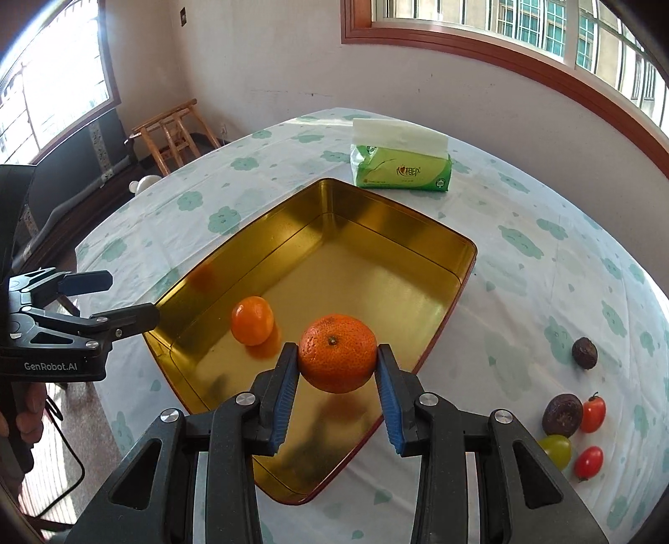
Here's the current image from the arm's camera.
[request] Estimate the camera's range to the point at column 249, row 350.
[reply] In camera coordinates, the point at column 249, row 350 has a depth of 19.8 cm.
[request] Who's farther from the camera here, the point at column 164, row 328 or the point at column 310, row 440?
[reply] For the point at column 164, row 328 versus the point at column 310, row 440, the deeper object is the point at column 164, row 328.
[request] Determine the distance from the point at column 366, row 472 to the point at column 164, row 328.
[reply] In the real scene, the point at column 366, row 472 and the point at column 164, row 328 are separated by 19.6 cm, point to point.
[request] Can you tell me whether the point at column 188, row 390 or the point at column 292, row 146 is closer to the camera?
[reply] The nearer to the camera, of the point at column 188, row 390 and the point at column 292, row 146, is the point at column 188, row 390.
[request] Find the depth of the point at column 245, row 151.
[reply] The point at column 245, row 151 appears at a camera distance of 44.5 cm.
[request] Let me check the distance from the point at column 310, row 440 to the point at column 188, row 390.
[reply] The direct distance between the point at column 310, row 440 and the point at column 188, row 390 works out to 10.3 cm.
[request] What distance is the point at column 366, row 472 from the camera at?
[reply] The distance between the lens and the point at column 366, row 472 is 14.0 cm.
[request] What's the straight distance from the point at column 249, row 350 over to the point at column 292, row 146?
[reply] Straight-line distance, the point at column 249, row 350 to the point at column 292, row 146: 40.2 cm.
